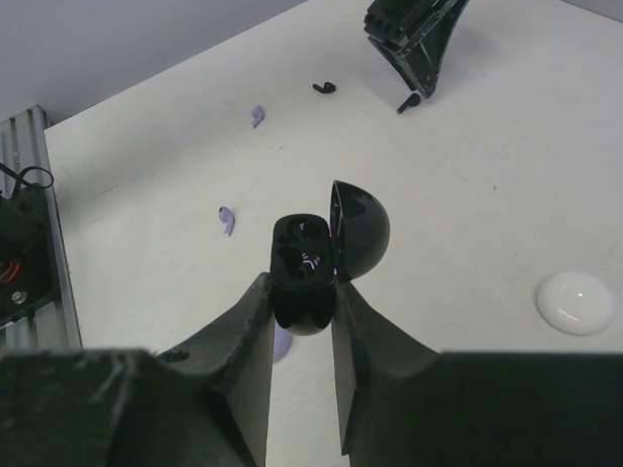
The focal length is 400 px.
distance from camera to the black case near (309, 255) (inches)	5.3
the lavender bud near (227, 220) depth estimate (inches)	16.3
nearest to cam (the white case near (575, 299)|the point at (301, 210))	white case near (575, 299)
camera range to the point at (7, 156) (inches)	22.7
camera proximity the point at (483, 247) vs the point at (463, 168)	point at (483, 247)
